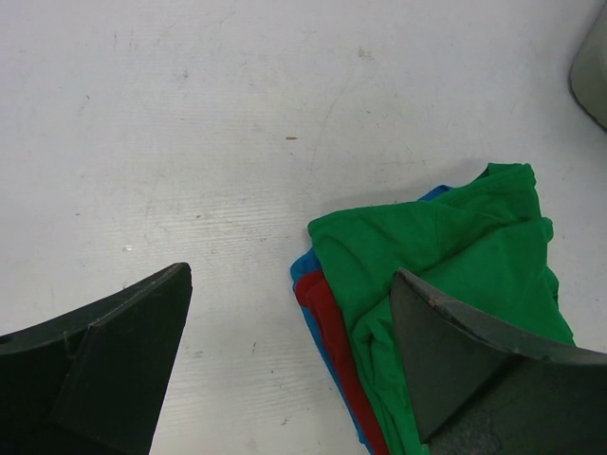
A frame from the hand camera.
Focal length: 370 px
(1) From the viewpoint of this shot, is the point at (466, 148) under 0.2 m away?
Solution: No.
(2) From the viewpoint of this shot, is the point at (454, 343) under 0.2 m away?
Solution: Yes.
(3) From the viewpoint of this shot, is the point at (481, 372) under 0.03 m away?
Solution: No.
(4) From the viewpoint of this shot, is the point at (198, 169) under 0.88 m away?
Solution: Yes.
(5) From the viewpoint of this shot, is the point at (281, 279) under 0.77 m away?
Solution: Yes.
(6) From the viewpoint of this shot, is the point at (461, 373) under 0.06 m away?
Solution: No.
